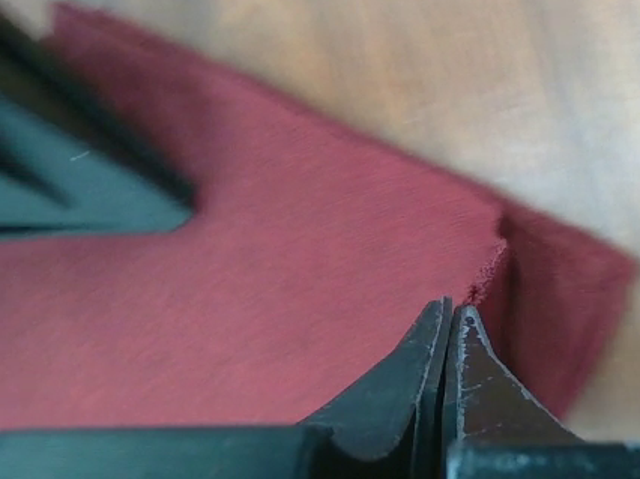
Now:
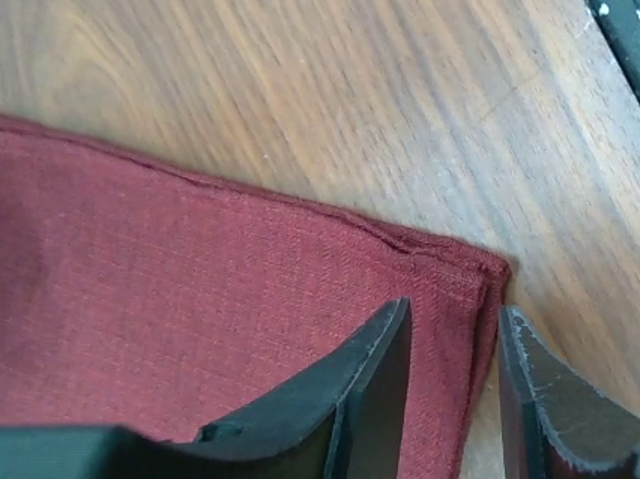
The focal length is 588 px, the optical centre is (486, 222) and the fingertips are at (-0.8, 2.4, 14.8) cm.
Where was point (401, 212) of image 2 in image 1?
[537, 196]
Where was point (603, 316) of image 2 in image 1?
out of view
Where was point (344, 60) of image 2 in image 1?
[503, 42]
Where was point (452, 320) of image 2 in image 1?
[569, 310]
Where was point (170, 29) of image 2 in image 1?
out of view
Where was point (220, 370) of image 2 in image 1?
[332, 313]
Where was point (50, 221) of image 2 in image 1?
[201, 147]
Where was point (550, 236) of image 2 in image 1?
out of view
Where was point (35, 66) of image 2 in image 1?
[209, 2]
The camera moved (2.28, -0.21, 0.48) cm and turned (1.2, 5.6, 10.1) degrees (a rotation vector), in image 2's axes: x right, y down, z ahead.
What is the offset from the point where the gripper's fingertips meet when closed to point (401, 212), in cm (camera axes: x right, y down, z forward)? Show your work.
Same point in image 1: (537, 196)
Lens distortion: small
With the camera's turn undone = (537, 196) rotated by (-1.2, -5.6, -10.1) degrees = (475, 205)
Disparity in x = 475 - 401 = 74 px
Pixels from centre = 475 - 486 = -11 px
Depth = (focal length * move right - pixels from centre * move ahead) / disparity = (588 * 2.28 - (-11) * 0.48) / 74 = (1340.64 - (-5.28)) / 74 = 1345.92 / 74 = 18.2 cm
Right of the camera = (x - centre x) * depth / focal length = (401 - 486) * 18.2 / 588 = -2.6 cm
Down from the camera = (y - centre y) * depth / focal length = (212 - 222) * 18.2 / 588 = -0.3 cm
Offset = (right, down, depth) - fingertips = (-2.6, -0.3, 18.2) - (-0.8, 2.4, 14.8) = (-1.8, -2.7, 3.4) cm
If I closed now, would that point be between the fingertips? no
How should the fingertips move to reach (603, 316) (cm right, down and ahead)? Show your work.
Same point in image 1: out of view, so can't triangulate
Depth ~ 16.8 cm
Right of the camera = (x - centre x) * depth / focal length = (603 - 486) * 16.8 / 588 = 3.3 cm
Down from the camera = (y - centre y) * depth / focal length = (316 - 222) * 16.8 / 588 = 2.7 cm
Offset = (right, down, depth) - fingertips = (3.3, 2.7, 16.8) - (-0.8, 2.4, 14.8) = (4.1, 0.3, 2.0) cm
If I closed now, would that point be between the fingertips? maybe
